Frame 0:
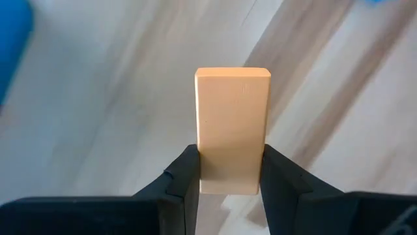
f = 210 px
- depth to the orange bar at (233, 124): 8.9 cm
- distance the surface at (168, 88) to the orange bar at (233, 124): 8.0 cm
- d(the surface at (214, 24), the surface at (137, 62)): 6.0 cm
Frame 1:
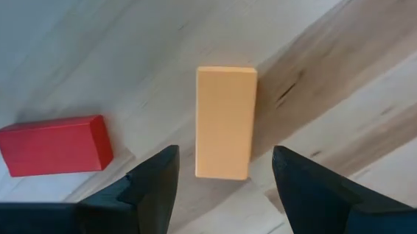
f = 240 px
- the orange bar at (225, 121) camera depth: 12.4 cm
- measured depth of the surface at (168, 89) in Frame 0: 15.4 cm
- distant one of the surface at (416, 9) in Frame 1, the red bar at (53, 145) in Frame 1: the red bar at (53, 145) in Frame 1
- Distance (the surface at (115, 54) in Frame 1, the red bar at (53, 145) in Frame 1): 6.4 cm
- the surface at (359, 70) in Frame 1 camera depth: 12.3 cm
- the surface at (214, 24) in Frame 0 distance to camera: 14.8 cm
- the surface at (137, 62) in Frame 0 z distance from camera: 15.0 cm
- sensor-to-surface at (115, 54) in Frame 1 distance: 13.1 cm
